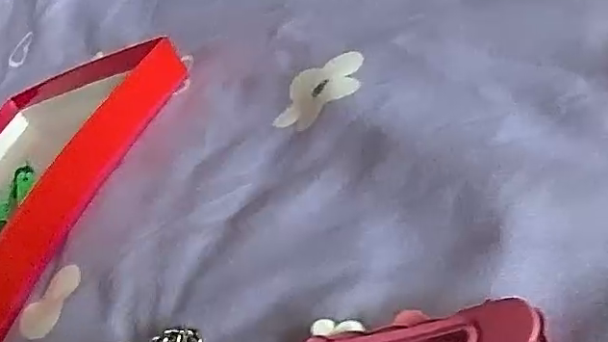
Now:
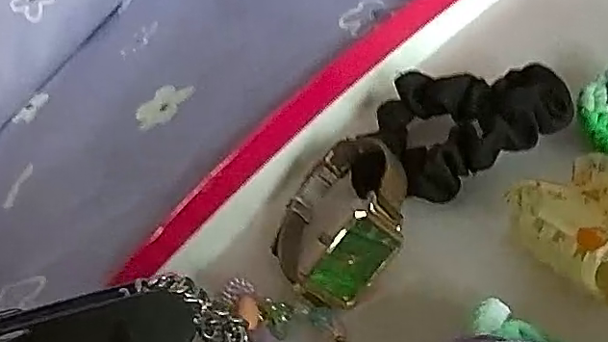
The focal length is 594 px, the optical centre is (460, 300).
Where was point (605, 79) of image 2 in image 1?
[16, 180]
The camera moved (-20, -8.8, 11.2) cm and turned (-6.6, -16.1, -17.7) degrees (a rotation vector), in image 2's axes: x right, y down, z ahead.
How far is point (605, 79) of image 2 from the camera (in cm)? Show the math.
In image 1: (16, 180)
Lens distortion: too large to triangulate
Depth ≈ 21.3 cm
